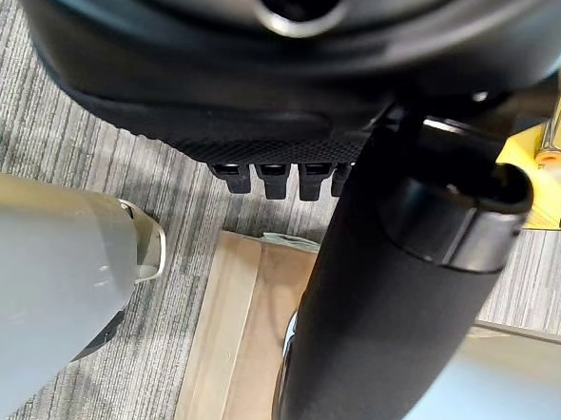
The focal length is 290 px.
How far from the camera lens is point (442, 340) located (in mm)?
72

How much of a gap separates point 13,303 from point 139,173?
1.179 ft

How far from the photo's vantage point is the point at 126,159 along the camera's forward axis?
44.2 centimetres

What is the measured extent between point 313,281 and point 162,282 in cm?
44.3

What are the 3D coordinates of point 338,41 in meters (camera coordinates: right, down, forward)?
(0.009, -0.025, 0.044)

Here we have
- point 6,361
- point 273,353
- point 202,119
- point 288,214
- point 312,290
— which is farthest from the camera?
point 288,214

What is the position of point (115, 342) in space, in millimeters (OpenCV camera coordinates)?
(-248, 201, 449)

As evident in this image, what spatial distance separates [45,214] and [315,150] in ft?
0.409

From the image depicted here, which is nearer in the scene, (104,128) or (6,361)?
(6,361)

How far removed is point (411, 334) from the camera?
0.071m

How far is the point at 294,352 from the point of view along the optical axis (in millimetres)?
100

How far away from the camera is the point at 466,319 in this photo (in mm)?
69

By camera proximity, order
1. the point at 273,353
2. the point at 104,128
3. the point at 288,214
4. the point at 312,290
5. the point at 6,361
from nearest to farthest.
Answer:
the point at 312,290 < the point at 6,361 < the point at 273,353 < the point at 104,128 < the point at 288,214

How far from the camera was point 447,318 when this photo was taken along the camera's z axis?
68 millimetres

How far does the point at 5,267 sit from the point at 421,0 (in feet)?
0.496

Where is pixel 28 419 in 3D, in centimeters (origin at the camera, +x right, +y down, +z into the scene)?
(-35.3, 29.4, 40.9)

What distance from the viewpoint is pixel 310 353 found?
9.0 cm

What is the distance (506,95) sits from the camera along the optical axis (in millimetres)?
49

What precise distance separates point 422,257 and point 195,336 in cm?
50.9

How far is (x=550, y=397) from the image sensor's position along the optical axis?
0.153m

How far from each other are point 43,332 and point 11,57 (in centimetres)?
43.0

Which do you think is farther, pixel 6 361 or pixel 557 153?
pixel 557 153

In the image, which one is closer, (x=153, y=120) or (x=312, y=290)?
(x=153, y=120)
